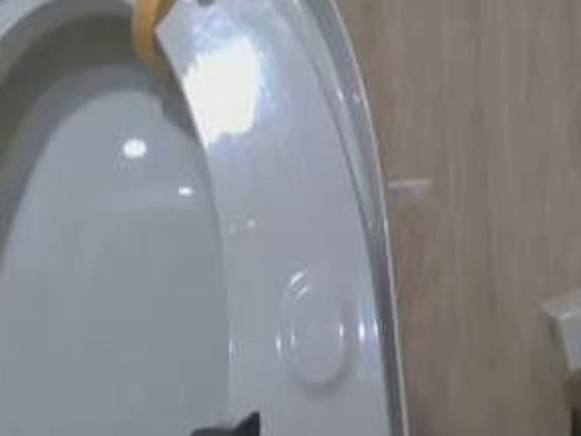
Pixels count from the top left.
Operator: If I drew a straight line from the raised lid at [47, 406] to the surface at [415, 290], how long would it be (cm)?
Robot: roughly 32.8 centimetres
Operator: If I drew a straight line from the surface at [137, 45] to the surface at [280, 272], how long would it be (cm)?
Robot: roughly 16.1 centimetres
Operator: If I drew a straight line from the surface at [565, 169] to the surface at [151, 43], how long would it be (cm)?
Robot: roughly 39.5 centimetres
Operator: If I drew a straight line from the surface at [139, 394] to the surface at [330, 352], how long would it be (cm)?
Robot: roughly 15.1 centimetres
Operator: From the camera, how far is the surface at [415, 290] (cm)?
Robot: roughly 61.1 centimetres
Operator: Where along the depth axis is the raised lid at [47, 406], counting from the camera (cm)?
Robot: roughly 42.1 centimetres
